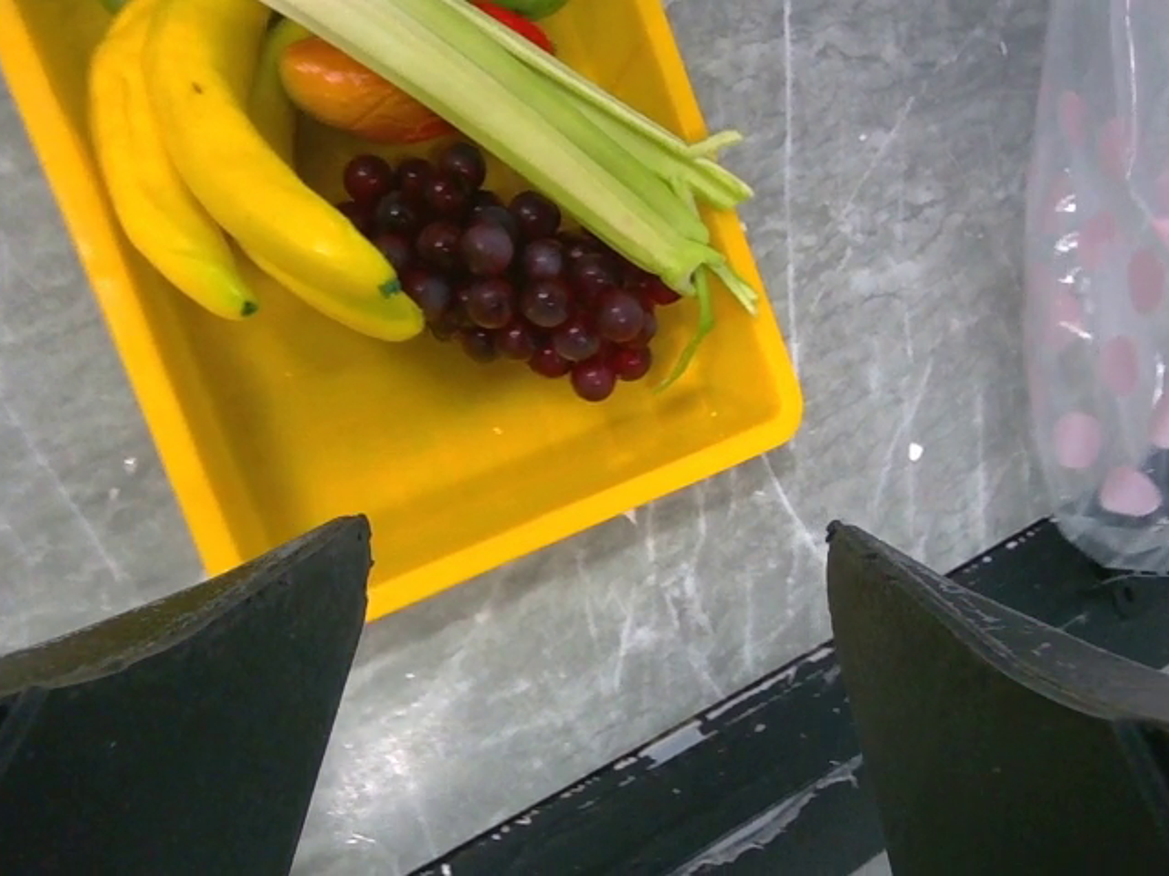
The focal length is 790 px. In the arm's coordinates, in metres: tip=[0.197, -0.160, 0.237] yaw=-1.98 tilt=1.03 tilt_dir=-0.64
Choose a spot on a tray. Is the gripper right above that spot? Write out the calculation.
Tray: at (315, 424)
Spot straight below the gripper: (441, 527)
Offset right in the picture ≈ -0.055 m
Offset up in the picture ≈ 0.044 m
Picture right, in the arm's axes = (cos(yaw), sin(yaw)) = (cos(-1.98), sin(-1.98)) = (-0.398, -0.917)
Picture up, in the arm's axes = (-sin(yaw), cos(yaw)) = (0.917, -0.398)
Move = offset right · picture right + offset up · picture up = -0.055 · (-0.398, -0.917) + 0.044 · (0.917, -0.398) = (0.062, 0.033) m
Goal = tip + move = (0.197, -0.160) + (0.062, 0.033) = (0.259, -0.127) m
Length of the move = √(0.062² + 0.033²) = 0.070 m
Lined up (within 0.02 m)? 0.070 ≥ 0.02, so no
